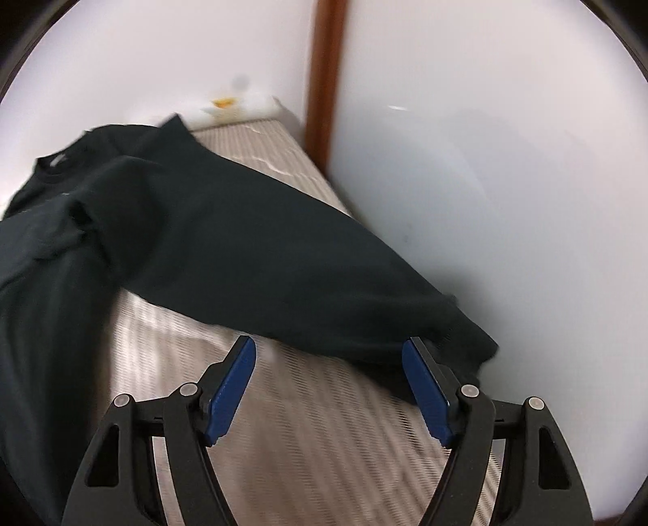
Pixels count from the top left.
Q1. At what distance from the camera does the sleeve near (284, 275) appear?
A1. Estimated at 0.162 metres.

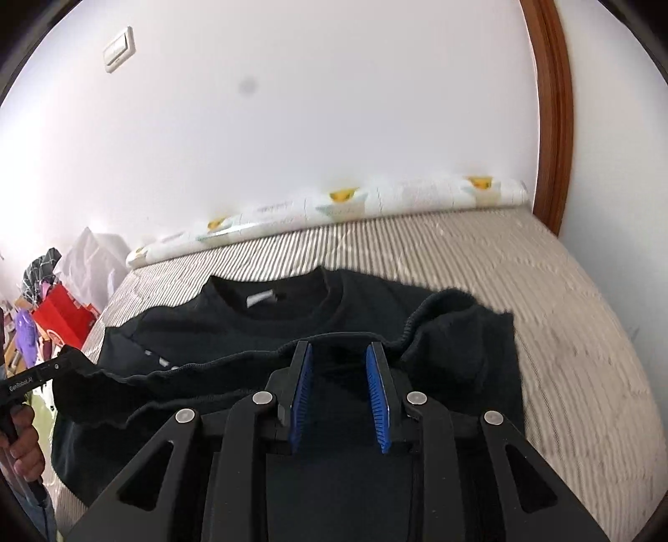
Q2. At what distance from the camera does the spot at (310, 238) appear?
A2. Estimated at 0.399 metres.

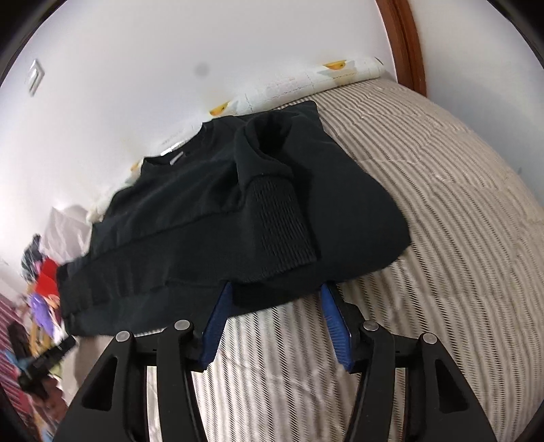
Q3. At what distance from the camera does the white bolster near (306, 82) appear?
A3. Estimated at 0.309 metres.

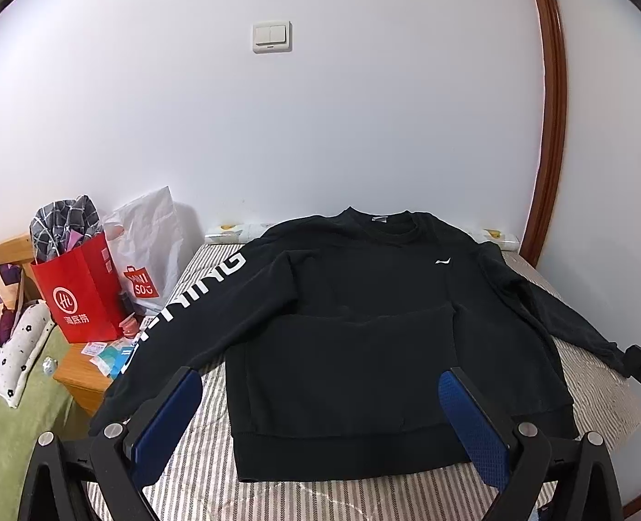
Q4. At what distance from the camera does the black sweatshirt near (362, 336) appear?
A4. Estimated at 0.367 metres.

